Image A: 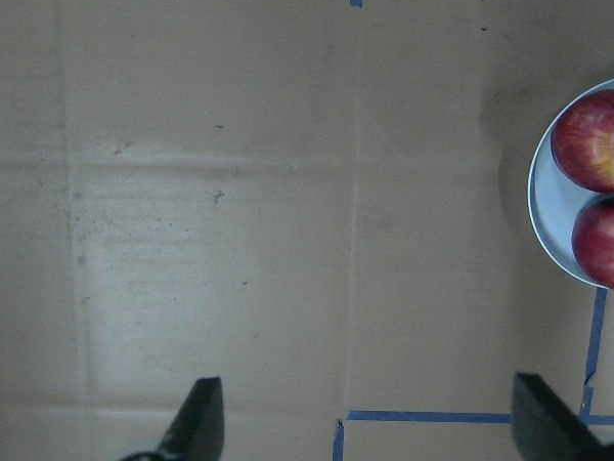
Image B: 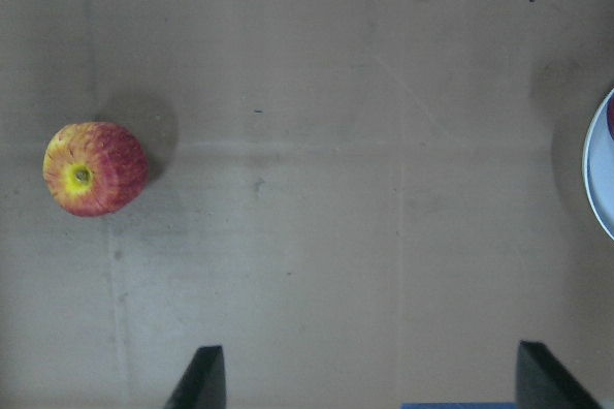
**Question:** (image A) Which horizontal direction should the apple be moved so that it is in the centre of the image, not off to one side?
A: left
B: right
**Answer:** A

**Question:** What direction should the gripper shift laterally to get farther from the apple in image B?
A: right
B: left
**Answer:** A

